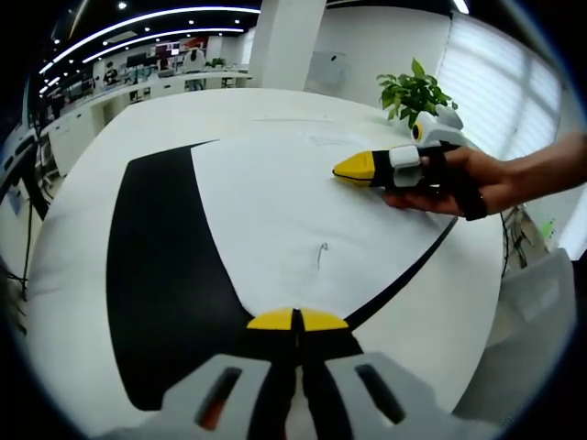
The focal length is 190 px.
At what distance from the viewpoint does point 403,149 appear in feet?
0.57

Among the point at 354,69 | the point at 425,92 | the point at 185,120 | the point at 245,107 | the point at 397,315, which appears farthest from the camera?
the point at 354,69

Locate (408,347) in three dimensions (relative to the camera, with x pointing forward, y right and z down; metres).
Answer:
(0.111, 0.091, 0.104)

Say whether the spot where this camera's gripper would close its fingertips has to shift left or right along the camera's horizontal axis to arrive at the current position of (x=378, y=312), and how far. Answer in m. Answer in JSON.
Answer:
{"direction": "right", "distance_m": 0.063}

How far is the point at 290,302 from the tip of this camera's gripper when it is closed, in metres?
0.01

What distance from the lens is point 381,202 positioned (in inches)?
8.98

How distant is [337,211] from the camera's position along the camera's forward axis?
0.20 meters

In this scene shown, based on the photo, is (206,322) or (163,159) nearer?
(206,322)

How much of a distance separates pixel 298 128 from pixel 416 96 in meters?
0.63

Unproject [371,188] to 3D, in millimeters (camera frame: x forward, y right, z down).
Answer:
(248, 104, -43)

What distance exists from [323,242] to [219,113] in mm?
441

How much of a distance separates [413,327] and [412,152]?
6.71 inches

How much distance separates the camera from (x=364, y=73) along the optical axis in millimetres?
2128

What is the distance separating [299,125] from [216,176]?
28.5cm

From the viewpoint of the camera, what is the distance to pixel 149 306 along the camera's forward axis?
0.326ft

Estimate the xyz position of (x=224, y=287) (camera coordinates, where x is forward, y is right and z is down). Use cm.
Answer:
(12.7, -5.2, 4.9)

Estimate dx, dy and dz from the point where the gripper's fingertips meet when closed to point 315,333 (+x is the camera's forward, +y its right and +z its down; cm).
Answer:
(-3.4, 0.6, -0.4)

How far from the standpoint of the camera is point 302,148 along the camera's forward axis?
29.9 cm

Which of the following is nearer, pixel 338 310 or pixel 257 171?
pixel 338 310

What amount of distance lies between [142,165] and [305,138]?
281mm

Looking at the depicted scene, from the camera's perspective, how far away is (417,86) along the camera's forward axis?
570 millimetres

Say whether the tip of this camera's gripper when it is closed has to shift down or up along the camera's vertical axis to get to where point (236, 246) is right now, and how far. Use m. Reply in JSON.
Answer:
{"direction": "up", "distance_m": 0.037}

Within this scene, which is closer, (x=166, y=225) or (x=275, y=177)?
(x=166, y=225)

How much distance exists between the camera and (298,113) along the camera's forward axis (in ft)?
1.68

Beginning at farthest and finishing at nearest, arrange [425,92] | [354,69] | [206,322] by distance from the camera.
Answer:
[354,69]
[425,92]
[206,322]

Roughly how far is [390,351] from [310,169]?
230 millimetres

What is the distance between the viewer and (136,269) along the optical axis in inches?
4.50
